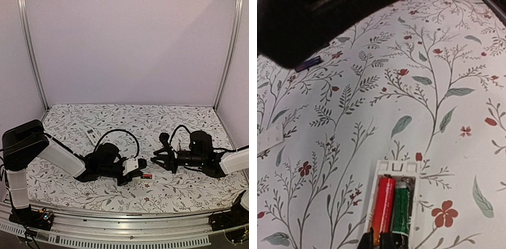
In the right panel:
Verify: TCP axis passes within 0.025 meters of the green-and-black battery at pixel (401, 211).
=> yes
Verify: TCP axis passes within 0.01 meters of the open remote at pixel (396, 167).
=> no
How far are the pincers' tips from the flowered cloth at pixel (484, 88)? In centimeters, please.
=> approx. 16.5 centimeters
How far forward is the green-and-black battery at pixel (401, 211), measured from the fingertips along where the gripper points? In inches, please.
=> approx. 0.7 inches
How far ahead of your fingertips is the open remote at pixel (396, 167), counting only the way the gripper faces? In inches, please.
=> approx. 1.7 inches
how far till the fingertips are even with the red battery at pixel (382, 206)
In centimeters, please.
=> approx. 2.2 centimeters
